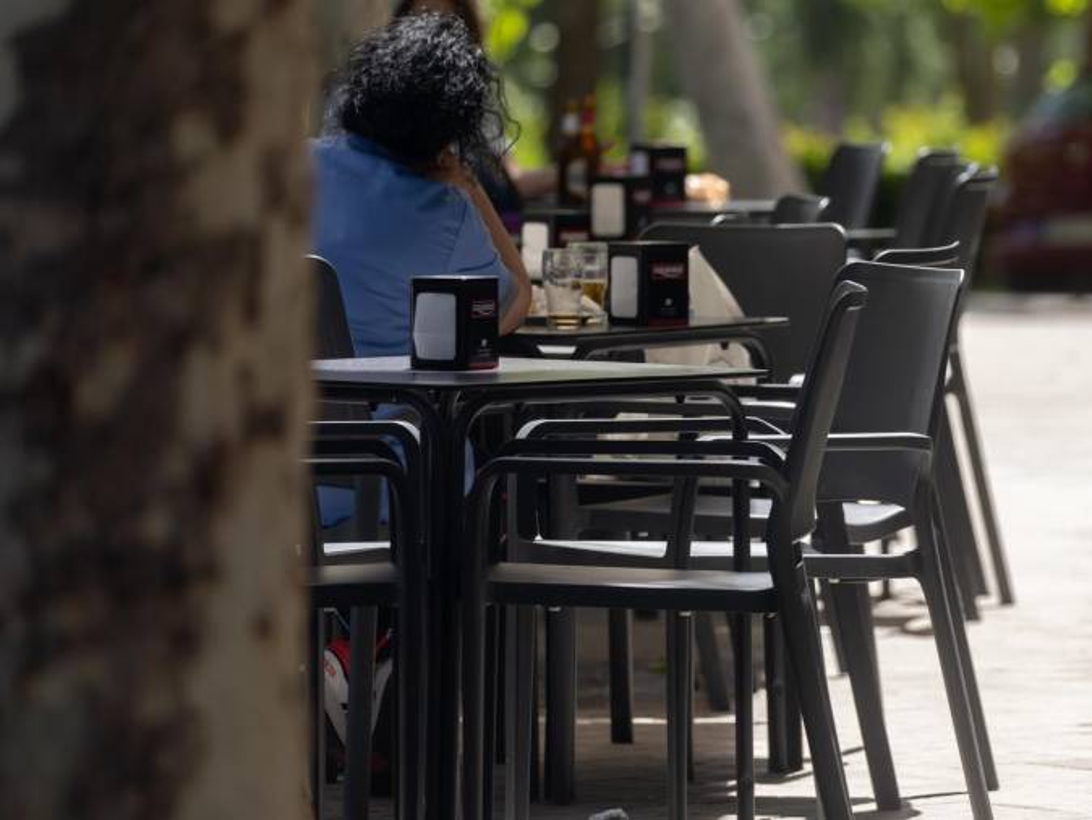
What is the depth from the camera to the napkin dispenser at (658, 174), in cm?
2132.8
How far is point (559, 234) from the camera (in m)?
17.281
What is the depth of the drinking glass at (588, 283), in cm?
1329.7
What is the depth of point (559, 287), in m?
13.062
